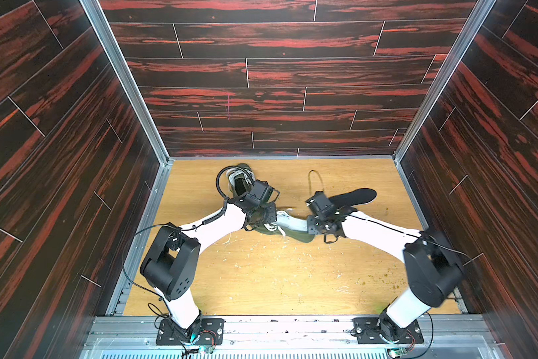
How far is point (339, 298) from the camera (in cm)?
81.7
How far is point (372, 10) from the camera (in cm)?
75.5
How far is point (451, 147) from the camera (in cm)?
88.9
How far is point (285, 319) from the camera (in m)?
0.784
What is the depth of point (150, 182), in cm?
114.0
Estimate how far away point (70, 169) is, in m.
0.680
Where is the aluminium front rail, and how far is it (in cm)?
(114, 336), 74.3 cm
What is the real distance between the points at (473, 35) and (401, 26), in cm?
23.6
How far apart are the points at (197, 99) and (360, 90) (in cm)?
65.1
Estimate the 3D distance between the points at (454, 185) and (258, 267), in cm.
76.5
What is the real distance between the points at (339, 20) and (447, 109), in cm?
52.4
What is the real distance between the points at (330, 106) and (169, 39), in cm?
65.0
